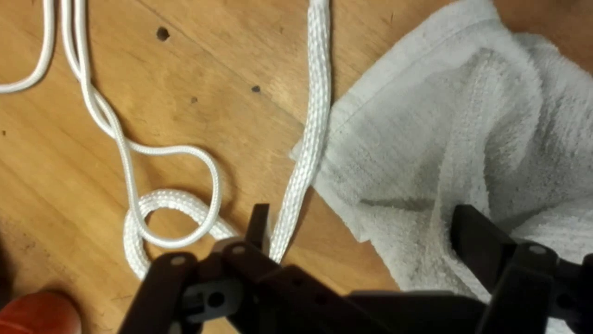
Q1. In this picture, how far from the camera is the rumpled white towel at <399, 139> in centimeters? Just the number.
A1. 21.1

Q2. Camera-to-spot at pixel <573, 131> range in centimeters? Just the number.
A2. 16.9

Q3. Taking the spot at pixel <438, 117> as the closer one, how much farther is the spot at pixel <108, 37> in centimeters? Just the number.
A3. 4.9

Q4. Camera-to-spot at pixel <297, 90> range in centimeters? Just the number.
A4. 22.2

